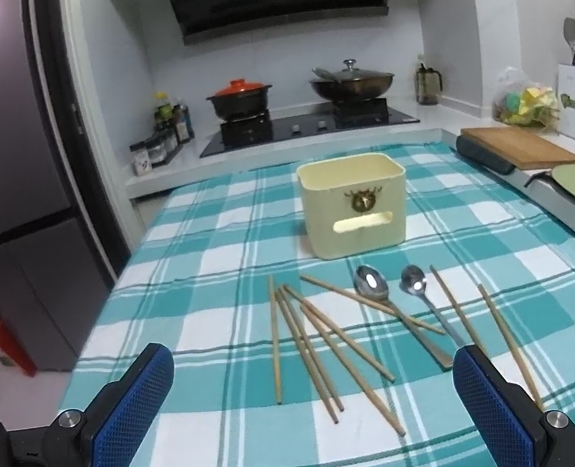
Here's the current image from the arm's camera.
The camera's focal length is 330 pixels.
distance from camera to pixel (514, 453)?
approximately 5.5 cm

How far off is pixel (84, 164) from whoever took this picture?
approximately 85.6 cm

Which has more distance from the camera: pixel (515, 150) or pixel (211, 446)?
pixel (515, 150)

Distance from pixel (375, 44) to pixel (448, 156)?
approximately 77.7 cm

